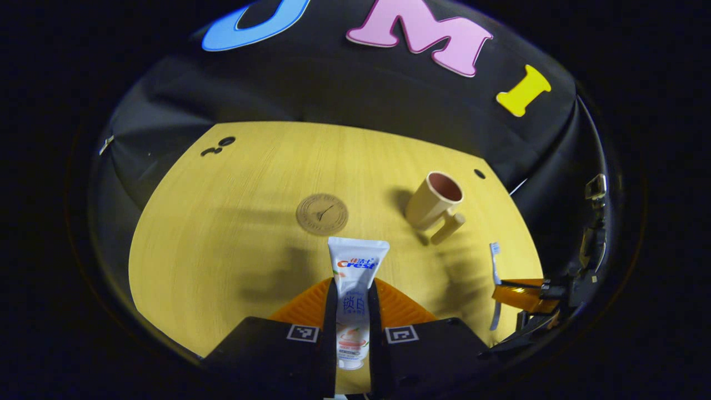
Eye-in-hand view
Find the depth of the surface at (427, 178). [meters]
The depth is 0.265 m.
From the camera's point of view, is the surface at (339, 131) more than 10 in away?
Yes.
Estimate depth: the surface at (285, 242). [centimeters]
The surface at (285, 242) sits about 26.6 cm away.
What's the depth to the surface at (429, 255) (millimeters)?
Roughly 299 mm from the viewpoint.
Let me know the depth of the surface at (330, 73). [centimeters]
It's about 32.6 cm away.
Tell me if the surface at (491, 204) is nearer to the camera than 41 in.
Yes.
